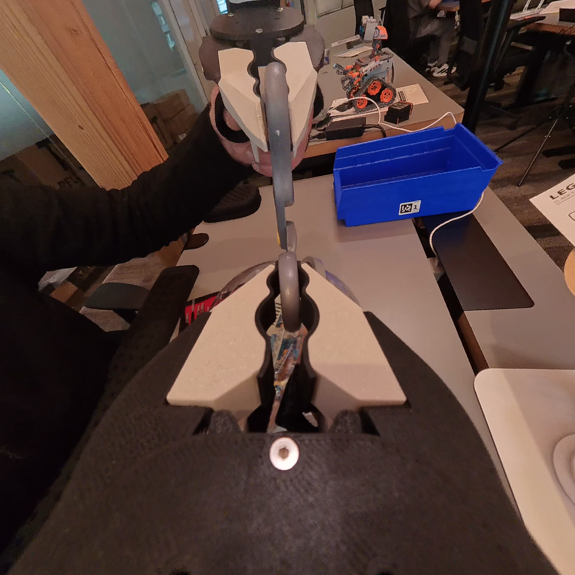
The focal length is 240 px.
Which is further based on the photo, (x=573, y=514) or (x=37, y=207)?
(x=37, y=207)

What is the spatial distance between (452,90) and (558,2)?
4.411 feet

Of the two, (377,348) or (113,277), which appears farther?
(113,277)

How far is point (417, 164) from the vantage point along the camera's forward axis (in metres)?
0.626

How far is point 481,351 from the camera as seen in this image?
337 millimetres

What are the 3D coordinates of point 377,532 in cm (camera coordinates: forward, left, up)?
(4.0, -1.5, -4.0)

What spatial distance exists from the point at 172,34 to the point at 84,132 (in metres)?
4.203

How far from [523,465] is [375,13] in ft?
24.425

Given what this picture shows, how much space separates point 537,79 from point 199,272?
337.3 centimetres

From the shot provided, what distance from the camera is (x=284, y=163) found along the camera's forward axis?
14.0cm

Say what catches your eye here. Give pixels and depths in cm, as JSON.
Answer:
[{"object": "blue bin", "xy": [404, 199], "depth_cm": 50.0}, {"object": "toy tracked vehicle", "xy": [367, 81], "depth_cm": 74.6}, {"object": "grey tabletop", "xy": [358, 264], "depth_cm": 49.0}]

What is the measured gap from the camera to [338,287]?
0.437 metres

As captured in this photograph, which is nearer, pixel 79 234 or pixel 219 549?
pixel 219 549

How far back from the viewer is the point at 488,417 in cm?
28.5

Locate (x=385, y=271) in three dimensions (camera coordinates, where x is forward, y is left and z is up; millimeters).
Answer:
(463, -189, 30)

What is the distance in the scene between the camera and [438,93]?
0.735 meters

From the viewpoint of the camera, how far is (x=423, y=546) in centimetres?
3.9

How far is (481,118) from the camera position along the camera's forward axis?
2.405m
